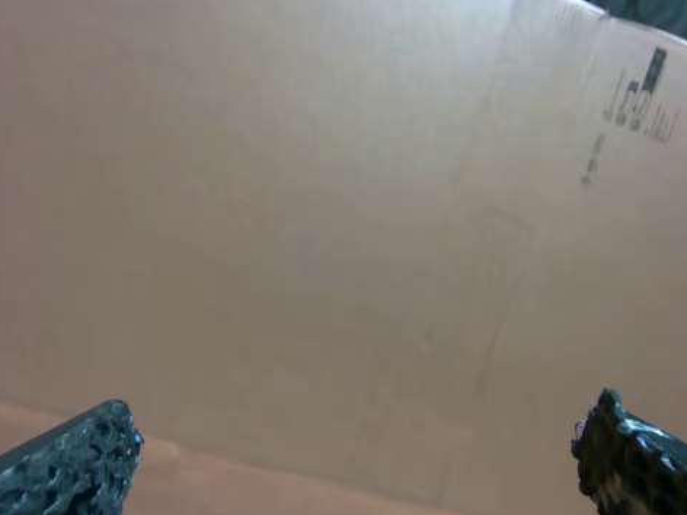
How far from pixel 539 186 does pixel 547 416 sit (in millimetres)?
343

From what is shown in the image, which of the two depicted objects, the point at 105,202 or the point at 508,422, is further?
the point at 508,422

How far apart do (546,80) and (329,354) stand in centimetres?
49.2

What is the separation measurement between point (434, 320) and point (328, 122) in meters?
0.309

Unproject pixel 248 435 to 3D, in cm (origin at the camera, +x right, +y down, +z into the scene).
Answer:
(-12.8, 24.0, 64.2)

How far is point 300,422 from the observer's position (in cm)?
65.0

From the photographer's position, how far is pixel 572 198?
26.52 inches

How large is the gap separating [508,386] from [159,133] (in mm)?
594

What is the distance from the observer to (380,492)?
0.664 metres

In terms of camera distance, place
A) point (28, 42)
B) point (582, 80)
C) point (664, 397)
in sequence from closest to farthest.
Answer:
1. point (28, 42)
2. point (582, 80)
3. point (664, 397)

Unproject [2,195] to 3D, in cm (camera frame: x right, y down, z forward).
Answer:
(-41.6, -7.5, 59.4)

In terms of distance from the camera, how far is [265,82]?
62.0 centimetres

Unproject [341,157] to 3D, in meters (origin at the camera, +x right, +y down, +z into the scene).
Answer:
(-0.002, -0.133, 0.636)

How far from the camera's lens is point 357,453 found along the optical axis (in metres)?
0.661

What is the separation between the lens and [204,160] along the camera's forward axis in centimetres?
61.8

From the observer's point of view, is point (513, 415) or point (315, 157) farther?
point (513, 415)

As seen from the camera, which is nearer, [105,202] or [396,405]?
[105,202]

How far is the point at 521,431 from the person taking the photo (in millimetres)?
688

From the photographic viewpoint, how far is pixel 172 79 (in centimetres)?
60.8

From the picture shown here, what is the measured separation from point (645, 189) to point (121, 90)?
743 mm

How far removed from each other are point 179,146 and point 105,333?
25.7cm

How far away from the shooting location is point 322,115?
0.630m

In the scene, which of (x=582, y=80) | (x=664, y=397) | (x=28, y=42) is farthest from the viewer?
(x=664, y=397)
